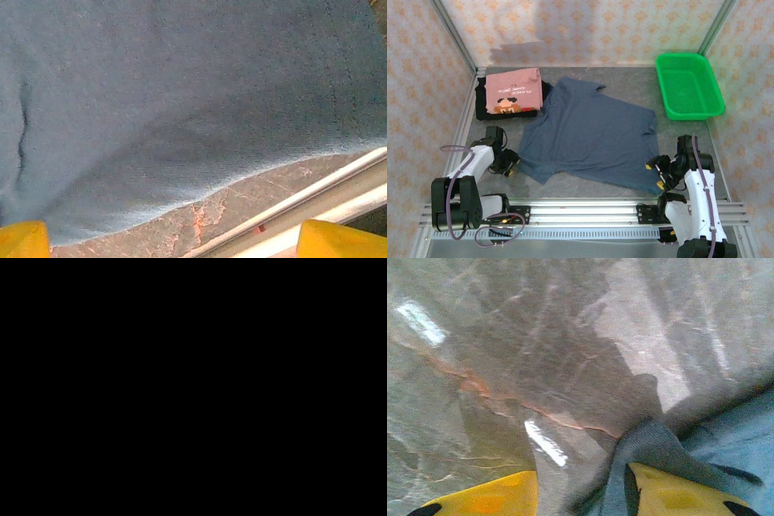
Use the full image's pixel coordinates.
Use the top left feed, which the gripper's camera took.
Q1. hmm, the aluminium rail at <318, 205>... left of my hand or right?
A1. Right.

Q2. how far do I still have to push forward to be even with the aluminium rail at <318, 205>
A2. About 74 millimetres.

